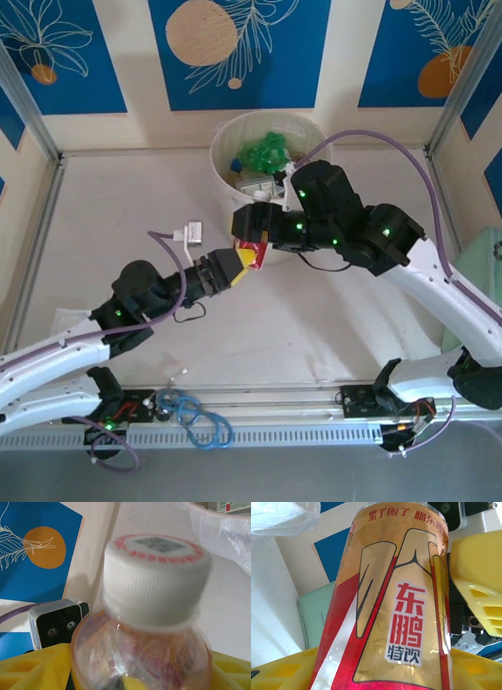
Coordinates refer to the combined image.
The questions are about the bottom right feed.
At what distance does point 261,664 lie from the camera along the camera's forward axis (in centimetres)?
37.0

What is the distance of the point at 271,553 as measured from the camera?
58.3 centimetres

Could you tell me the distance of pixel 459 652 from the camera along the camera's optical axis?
0.08 meters

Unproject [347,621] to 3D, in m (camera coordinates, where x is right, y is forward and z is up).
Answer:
(-0.011, 0.060, -0.010)

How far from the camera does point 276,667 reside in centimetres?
6.8

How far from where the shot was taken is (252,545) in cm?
49.9

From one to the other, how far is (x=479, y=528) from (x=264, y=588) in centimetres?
55.9

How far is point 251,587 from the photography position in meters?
0.43

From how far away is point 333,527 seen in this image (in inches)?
27.40

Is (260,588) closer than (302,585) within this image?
Yes

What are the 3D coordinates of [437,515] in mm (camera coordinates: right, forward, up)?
(31, 77, 40)

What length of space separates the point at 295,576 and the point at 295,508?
2.049ft

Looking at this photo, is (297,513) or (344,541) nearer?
(297,513)

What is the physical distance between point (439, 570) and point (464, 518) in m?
0.10

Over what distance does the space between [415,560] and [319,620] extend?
0.57 meters

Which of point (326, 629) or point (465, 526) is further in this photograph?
point (465, 526)

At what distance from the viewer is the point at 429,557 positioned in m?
0.07

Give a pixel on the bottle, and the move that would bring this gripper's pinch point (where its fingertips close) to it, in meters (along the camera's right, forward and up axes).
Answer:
(384, 607), offset (0.001, -0.037, 0.030)
